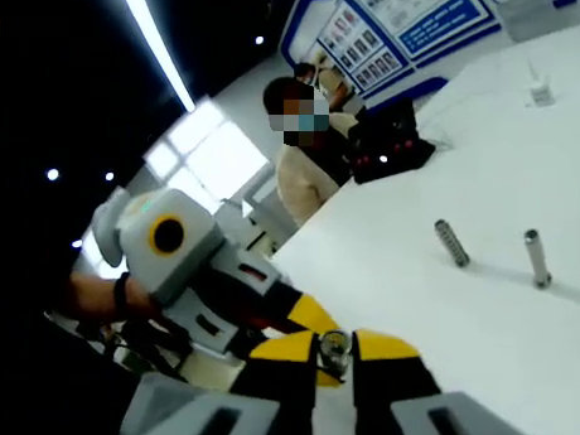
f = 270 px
<question>how far away is the pins @ <539, 257> from the camera in this shot</question>
<answer>I'd say 12 centimeters.</answer>
<question>What's the z-distance of the surface at <303, 168> from the camera?</question>
<answer>It's roughly 88 centimeters from the lens.</answer>
<question>Pick the nearer of the surface at <308, 49> and the surface at <165, 392>.</question>
<answer>The nearer one is the surface at <165, 392>.</answer>
<question>depth of the surface at <378, 30></question>
<answer>The surface at <378, 30> sits about 222 centimeters away.</answer>
<question>Along the viewing direction, how far away is the surface at <211, 158>?</question>
<answer>The camera is 431 centimeters from the surface at <211, 158>.</answer>
<question>Quick sanity check: the surface at <192, 281> more than 40 centimeters out from the camera? Return a boolean.</question>
<answer>False</answer>
<question>Estimate how far from the lens the surface at <390, 283> is.</question>
<answer>Close to 29 centimeters.</answer>
